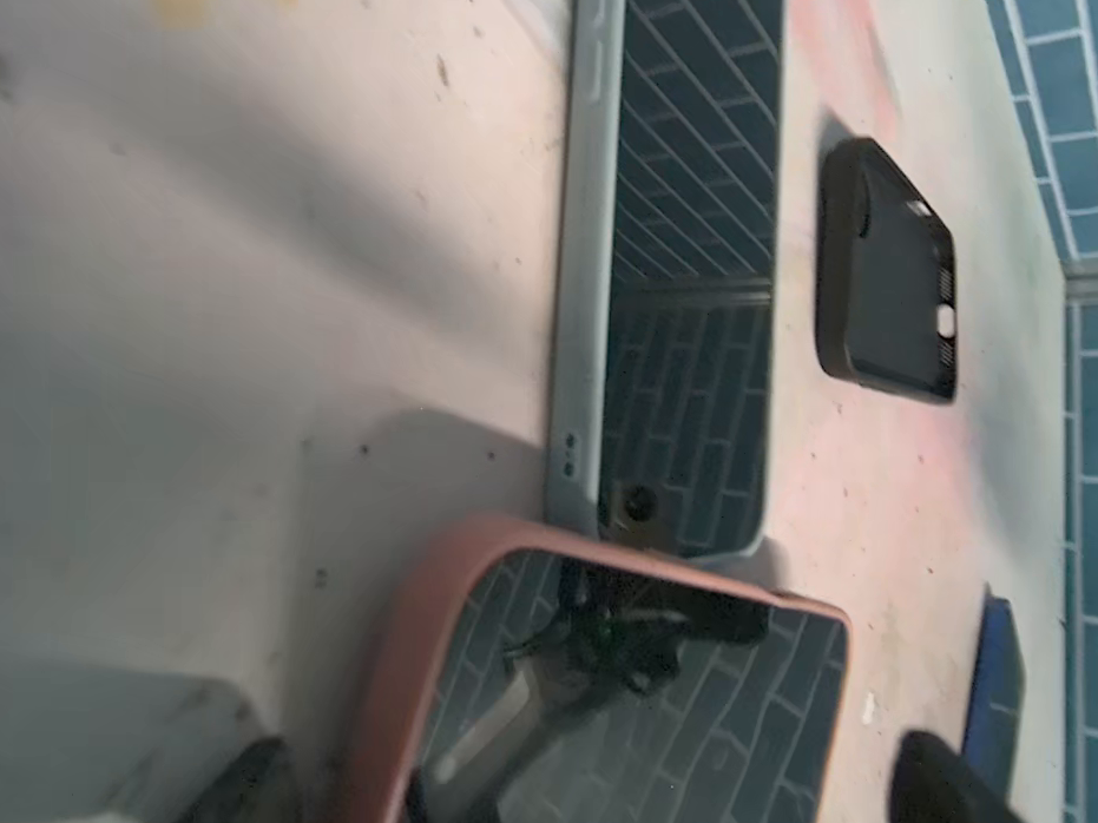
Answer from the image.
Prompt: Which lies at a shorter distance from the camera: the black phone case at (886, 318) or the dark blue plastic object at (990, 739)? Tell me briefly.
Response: The black phone case is in front.

